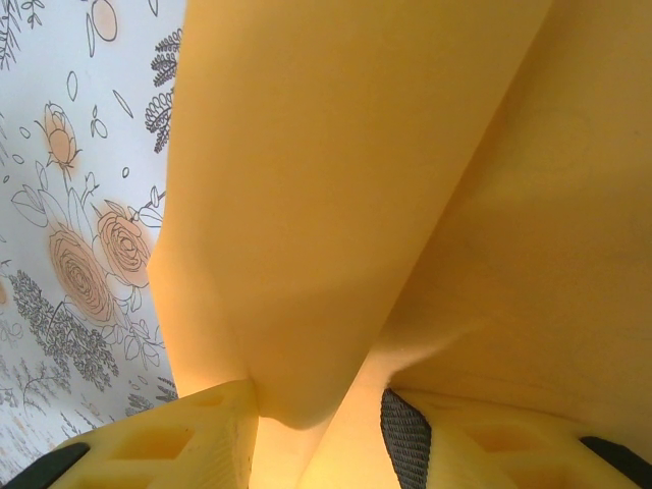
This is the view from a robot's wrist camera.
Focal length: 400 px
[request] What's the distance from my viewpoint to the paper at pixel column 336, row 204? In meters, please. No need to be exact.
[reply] Approximately 0.08 metres
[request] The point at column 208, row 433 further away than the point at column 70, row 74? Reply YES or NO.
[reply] NO
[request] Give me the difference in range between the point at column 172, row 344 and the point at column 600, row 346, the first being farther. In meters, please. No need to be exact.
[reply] Approximately 0.06 metres
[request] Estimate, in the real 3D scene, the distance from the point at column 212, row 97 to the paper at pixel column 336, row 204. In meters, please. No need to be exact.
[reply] Approximately 0.03 metres
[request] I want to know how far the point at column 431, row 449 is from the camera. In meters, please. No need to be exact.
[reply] Approximately 0.07 metres
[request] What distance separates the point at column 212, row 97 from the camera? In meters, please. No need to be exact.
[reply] Approximately 0.08 metres
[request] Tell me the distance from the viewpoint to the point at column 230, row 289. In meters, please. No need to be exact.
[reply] Approximately 0.10 metres
